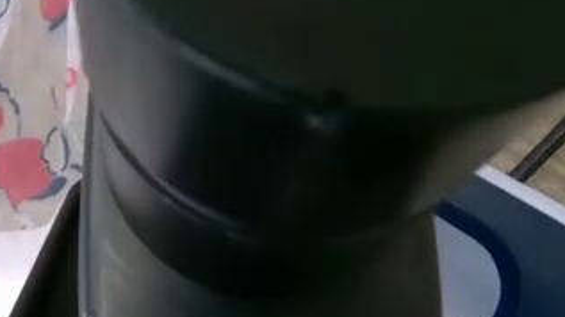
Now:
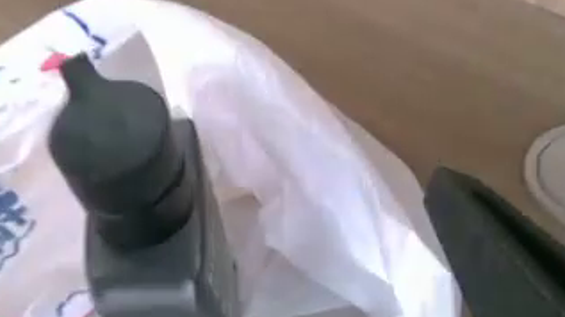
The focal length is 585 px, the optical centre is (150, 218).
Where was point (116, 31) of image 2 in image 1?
out of view
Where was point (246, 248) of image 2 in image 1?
out of view
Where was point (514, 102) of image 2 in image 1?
out of view
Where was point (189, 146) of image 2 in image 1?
out of view
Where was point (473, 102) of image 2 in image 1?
out of view
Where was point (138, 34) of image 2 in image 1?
out of view
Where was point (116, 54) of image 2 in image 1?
out of view
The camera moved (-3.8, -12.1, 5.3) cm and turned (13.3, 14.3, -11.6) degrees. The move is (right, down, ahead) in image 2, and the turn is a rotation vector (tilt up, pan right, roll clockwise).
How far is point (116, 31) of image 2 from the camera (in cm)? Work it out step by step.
In image 1: out of view, so can't triangulate
Depth by eye ≈ 20.9 cm
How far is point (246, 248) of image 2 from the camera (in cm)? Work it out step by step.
In image 1: out of view, so can't triangulate
Depth by eye ≈ 26.1 cm
